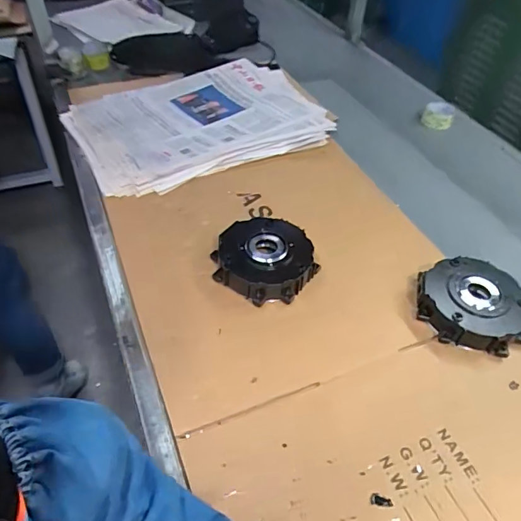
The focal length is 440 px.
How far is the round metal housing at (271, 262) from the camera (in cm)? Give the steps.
Opposite edges: (210, 258), (314, 259)
Physical size ~ 19.1 cm
Size in pixels = sqrt((314 - 210)**2 + (259 - 258)**2) = 104 px
Depth = focal length * physical size / size in pixels = 440 * 19.1 / 104 = 80.8 cm
